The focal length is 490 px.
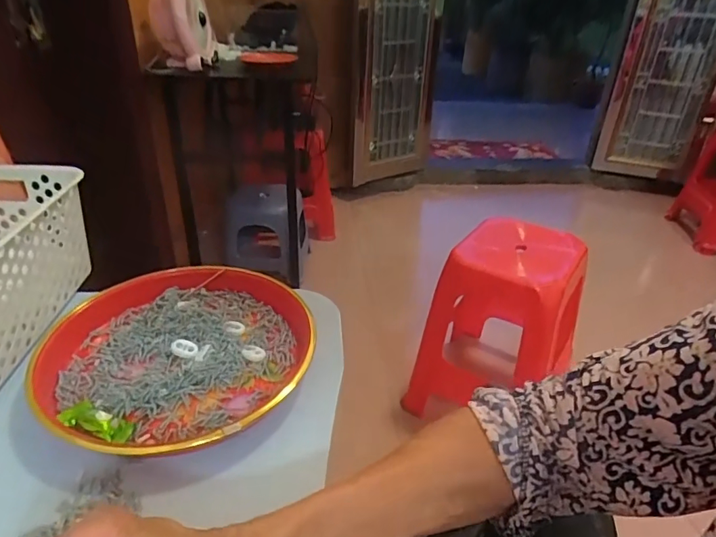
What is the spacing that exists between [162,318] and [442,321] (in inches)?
42.54

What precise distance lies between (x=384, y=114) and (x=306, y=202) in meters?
0.735

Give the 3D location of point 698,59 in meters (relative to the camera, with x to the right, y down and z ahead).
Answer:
(1.567, -0.964, 2.243)

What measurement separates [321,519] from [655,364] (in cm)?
20.5

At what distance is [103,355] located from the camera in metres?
0.423

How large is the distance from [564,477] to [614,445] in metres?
0.046

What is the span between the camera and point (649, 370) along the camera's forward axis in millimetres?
278

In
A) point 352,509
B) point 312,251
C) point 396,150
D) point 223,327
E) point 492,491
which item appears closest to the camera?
point 352,509

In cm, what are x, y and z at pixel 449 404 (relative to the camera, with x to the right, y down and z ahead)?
(25.2, 37.7, 134.9)

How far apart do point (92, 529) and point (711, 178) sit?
253.1 cm

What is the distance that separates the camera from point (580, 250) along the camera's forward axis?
1175mm

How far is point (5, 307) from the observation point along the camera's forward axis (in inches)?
15.37

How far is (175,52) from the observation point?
1673 mm

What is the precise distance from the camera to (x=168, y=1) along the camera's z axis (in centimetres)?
164.5

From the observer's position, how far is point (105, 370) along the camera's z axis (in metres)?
0.408

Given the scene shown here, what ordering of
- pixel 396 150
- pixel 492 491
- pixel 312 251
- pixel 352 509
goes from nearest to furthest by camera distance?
pixel 352 509
pixel 492 491
pixel 312 251
pixel 396 150

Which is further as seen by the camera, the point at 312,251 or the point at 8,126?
the point at 312,251

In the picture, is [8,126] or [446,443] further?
[8,126]

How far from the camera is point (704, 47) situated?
2.205 m

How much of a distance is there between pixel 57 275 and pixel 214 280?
146 millimetres

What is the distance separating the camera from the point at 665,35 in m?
2.208

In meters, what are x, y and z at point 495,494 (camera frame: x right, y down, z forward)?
(0.088, 0.145, 0.313)
